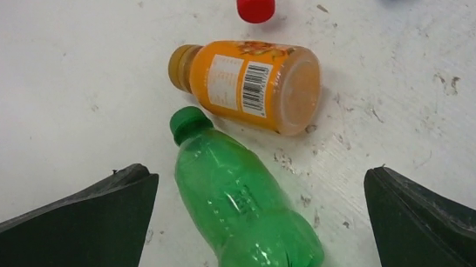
If the picture were reflected across its vertical centre line, is the green cap at column 188, row 120 then to the left or right of the green bottle at column 260, row 236?
right
Seen by the camera, which item is not farther right, the green bottle at column 260, row 236 or the green cap at column 188, row 120?
the green cap
